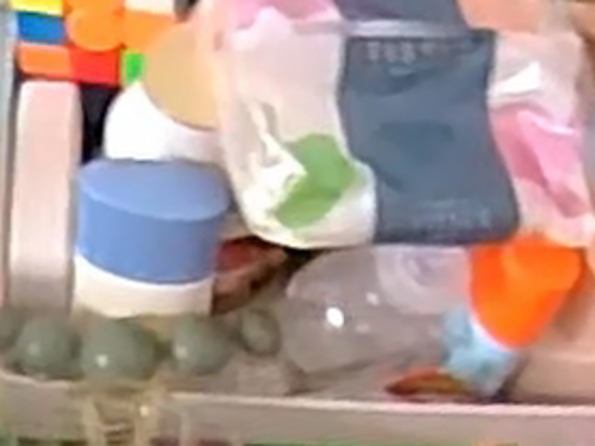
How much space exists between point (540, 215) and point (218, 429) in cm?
13.0

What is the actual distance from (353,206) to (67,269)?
10.6 cm

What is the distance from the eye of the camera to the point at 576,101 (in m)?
0.504

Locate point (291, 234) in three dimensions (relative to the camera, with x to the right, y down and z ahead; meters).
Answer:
(-0.002, 0.003, 0.482)

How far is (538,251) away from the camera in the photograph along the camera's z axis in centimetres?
51.2

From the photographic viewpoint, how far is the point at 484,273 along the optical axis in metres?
0.528

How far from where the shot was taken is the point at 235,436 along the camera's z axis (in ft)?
1.836

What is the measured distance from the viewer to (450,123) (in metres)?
0.502

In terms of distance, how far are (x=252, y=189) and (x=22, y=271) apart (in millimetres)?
96

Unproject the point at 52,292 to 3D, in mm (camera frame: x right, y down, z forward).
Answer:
(-78, 22, 537)

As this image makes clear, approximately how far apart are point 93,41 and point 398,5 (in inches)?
4.11

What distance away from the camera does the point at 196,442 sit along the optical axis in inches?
21.89

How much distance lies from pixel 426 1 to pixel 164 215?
0.102m

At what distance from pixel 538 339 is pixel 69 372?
15.0 cm

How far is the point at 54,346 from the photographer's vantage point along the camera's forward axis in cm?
52.6

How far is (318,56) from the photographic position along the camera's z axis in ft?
1.572

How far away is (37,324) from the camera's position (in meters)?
0.532

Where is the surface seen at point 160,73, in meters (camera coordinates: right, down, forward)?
(-0.043, -0.046, 0.524)
